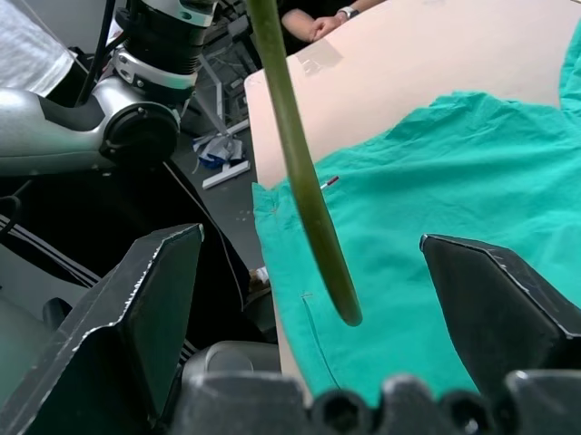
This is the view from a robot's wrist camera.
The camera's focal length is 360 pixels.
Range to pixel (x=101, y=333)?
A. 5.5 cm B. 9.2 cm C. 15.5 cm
A

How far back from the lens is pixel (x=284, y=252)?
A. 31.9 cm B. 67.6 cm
A

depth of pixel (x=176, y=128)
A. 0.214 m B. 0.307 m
B

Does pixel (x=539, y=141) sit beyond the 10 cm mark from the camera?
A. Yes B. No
A

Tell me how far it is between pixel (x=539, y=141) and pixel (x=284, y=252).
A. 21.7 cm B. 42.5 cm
A

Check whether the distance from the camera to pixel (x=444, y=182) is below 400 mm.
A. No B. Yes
B

